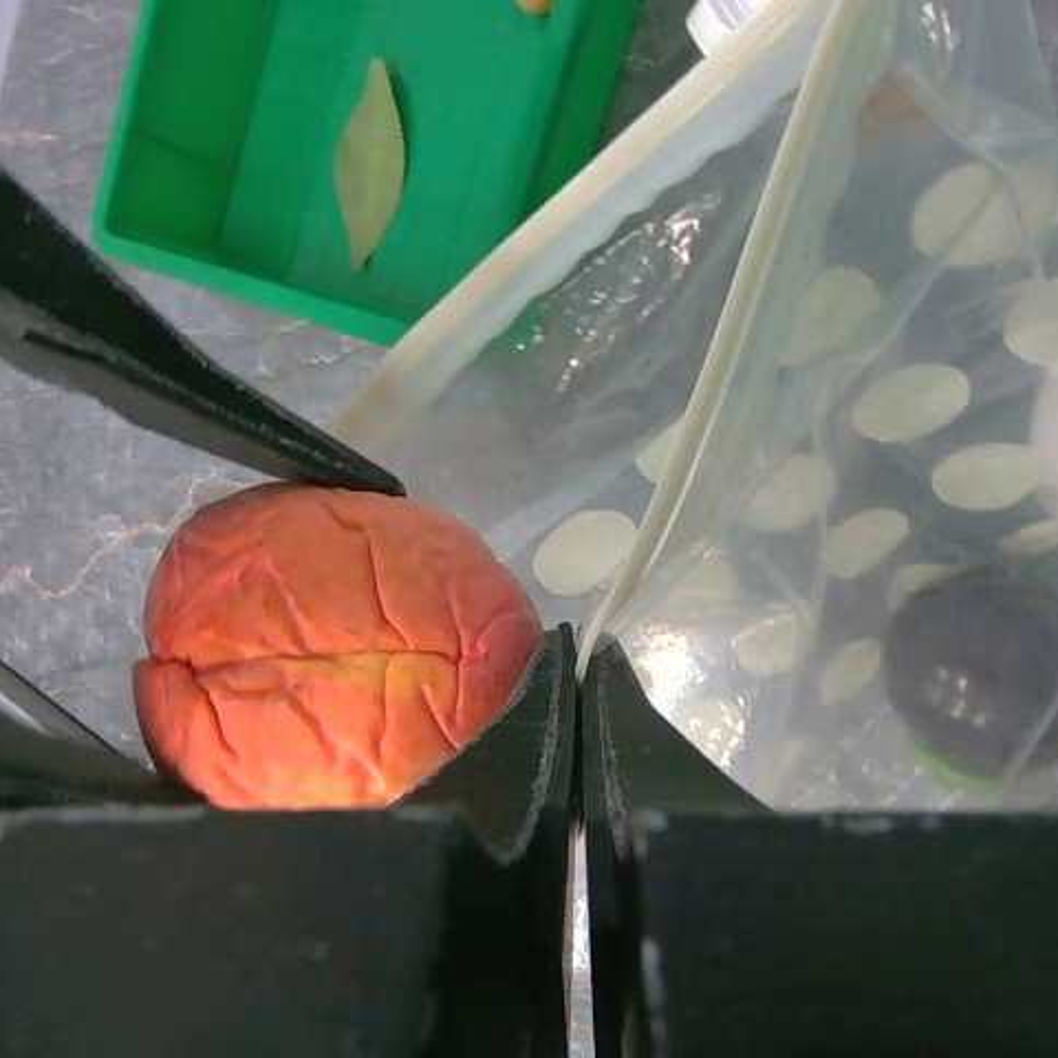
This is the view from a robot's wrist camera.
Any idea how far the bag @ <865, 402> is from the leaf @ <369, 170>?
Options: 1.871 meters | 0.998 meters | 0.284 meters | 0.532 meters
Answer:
0.284 meters
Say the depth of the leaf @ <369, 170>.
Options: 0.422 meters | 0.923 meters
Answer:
0.422 meters
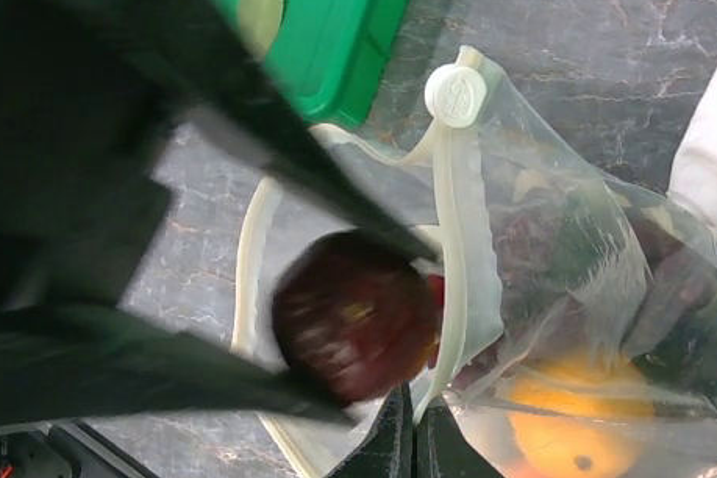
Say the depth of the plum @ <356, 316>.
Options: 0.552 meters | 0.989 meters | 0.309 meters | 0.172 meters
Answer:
0.172 meters
